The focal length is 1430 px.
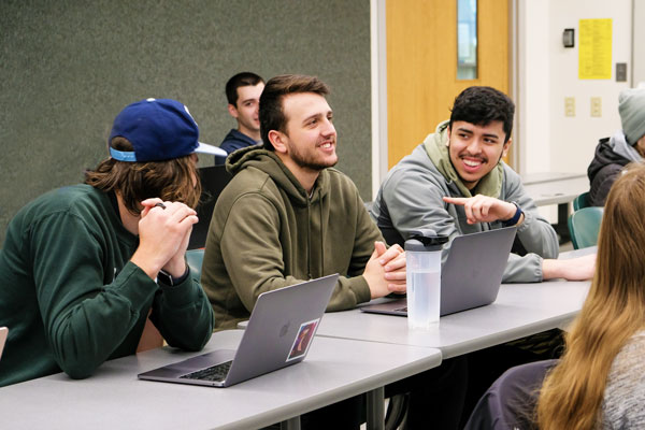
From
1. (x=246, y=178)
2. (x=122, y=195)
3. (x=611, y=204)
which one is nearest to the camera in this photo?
(x=611, y=204)

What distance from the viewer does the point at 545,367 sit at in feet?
7.50

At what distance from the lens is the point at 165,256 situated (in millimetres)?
2774

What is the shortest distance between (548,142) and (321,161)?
6.98m

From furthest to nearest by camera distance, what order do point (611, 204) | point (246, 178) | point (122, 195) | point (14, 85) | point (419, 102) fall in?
point (419, 102)
point (14, 85)
point (246, 178)
point (122, 195)
point (611, 204)

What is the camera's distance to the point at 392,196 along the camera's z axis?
438 cm

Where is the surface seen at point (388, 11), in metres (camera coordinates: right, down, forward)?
(0.40, -1.25, 8.75)

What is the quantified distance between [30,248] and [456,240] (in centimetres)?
97

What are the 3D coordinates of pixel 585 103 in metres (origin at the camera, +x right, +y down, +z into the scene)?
(1.90, -0.80, 10.34)

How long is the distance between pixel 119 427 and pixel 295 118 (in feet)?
6.02

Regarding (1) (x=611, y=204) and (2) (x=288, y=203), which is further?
(2) (x=288, y=203)

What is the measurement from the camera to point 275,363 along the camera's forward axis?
2.73 m

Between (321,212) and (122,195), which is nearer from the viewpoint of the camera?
(122,195)

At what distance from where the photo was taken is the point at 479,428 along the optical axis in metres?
2.11

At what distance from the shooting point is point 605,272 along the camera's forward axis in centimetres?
201

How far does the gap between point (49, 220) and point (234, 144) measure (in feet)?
13.8

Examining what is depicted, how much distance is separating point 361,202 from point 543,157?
668cm

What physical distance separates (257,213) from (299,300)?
0.93 m

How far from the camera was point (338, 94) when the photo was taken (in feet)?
27.2

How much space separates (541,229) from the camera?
173 inches

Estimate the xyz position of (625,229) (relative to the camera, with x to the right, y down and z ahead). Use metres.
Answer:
(0.42, 0.02, 1.98)

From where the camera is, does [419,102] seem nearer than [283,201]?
No

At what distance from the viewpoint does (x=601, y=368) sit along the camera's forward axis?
194 cm
